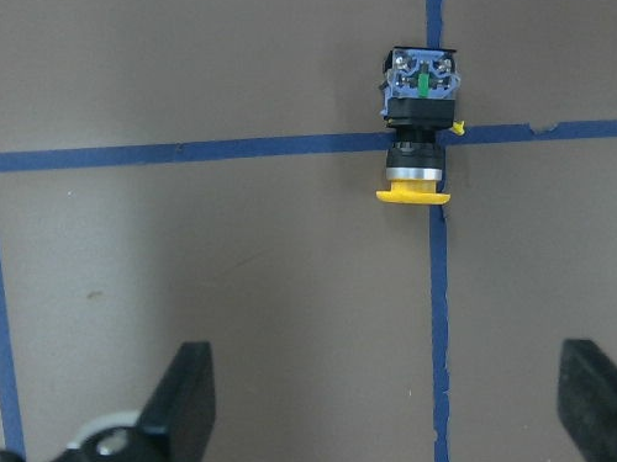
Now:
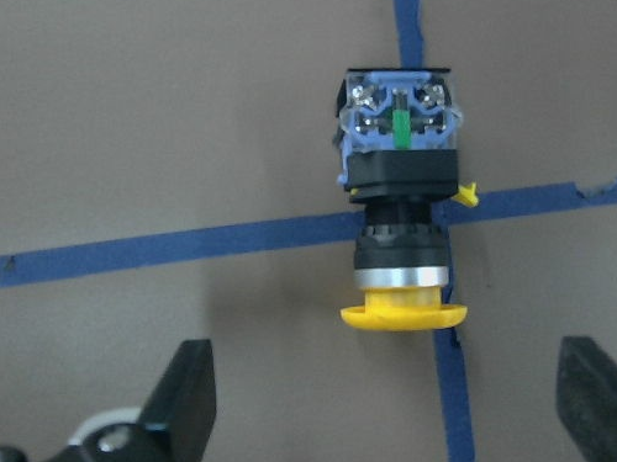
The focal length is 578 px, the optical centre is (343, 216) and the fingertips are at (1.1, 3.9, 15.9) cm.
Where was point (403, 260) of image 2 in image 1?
[416, 164]
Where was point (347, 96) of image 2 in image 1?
[392, 63]
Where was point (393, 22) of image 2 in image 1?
[423, 11]
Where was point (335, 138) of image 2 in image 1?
[380, 85]
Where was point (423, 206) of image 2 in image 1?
[431, 133]
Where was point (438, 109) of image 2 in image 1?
[446, 74]
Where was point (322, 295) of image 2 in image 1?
[363, 183]
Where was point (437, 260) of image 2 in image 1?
[436, 165]
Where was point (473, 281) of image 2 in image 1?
[457, 180]
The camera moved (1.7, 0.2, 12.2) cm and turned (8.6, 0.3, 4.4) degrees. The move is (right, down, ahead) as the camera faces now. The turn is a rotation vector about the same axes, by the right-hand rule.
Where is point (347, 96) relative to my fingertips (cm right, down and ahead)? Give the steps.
Match in image 1: (392, 63)
Lens distortion: small
With the camera's turn undone = (392, 63) rotated by (-8.6, -0.3, -4.4) degrees = (379, 150)
Shift in y = 150 − 96 = 54 px
Pixels from centre = 150 − 216 = -66 px
Depth = (focal length × move down − pixels from centre × move ahead) ÷ shift = (578 × 0.2 − (-66) × 12.2) ÷ 54 = (115.6 − (-805.2)) ÷ 54 = 920.8 ÷ 54 = 17.1 cm
Right of the camera = (x − centre x) × depth ÷ focal length = (347 − 343) × 17.1 ÷ 578 = 0.1 cm
Down from the camera = (y − centre y) × depth ÷ focal length = (96 − 216) × 17.1 ÷ 578 = -3.6 cm
Offset = (right, down, depth) − fingertips = (0.1, -3.6, 17.1) − (1.1, 3.9, 15.9) = (-1.0, -7.5, 1.2) cm
Between the fingers? no
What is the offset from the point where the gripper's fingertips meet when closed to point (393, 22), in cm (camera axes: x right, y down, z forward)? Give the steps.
Match in image 1: (423, 11)
Lens distortion: small
With the camera's turn undone = (423, 11) rotated by (-8.6, -0.3, -4.4) degrees = (405, 99)
Shift in y = 99 − 22 = 77 px
Pixels from centre = 99 − 216 = -117 px
Depth = (focal length × move down − pixels from centre × move ahead) ÷ shift = (578 × 0.2 − (-117) × 12.2) ÷ 77 = (115.6 − (-1427.4)) ÷ 77 = 1543 ÷ 77 = 20.0 cm
Right of the camera = (x − centre x) × depth ÷ focal length = (393 − 343) × 20.0 ÷ 578 = 1.7 cm
Down from the camera = (y − centre y) × depth ÷ focal length = (22 − 216) × 20.0 ÷ 578 = -6.7 cm
Offset = (right, down, depth) − fingertips = (1.7, -6.7, 20.0) − (1.1, 3.9, 15.9) = (0.6, -10.6, 4.1) cm
Between the fingers? no
